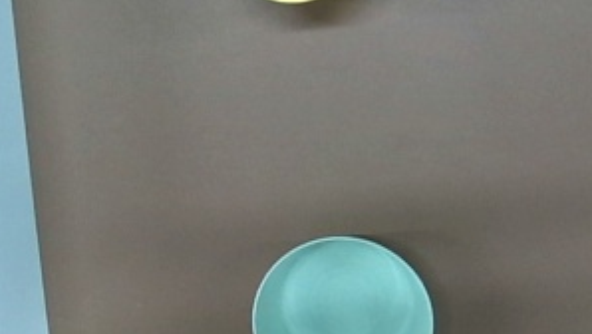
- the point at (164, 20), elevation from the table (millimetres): 0
